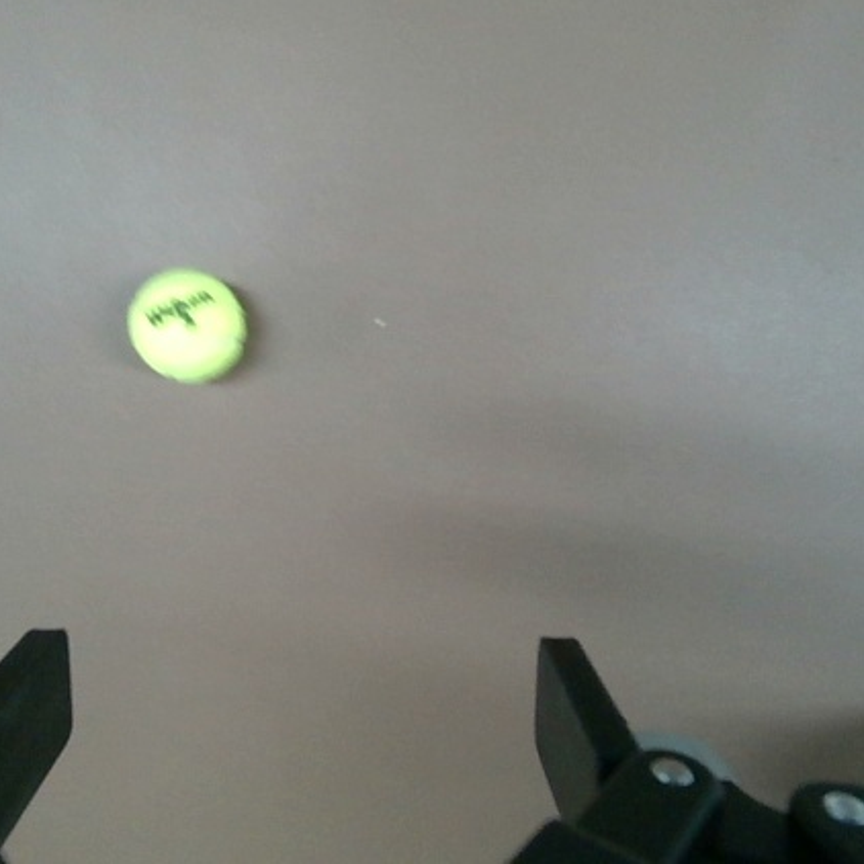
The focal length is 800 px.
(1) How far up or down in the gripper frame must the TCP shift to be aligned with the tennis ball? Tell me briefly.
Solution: Should be 7.0 centimeters up.
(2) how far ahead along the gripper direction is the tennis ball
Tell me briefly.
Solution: Looks like 31.3 centimeters.
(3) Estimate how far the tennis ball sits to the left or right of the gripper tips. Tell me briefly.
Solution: 8.9 centimeters left.
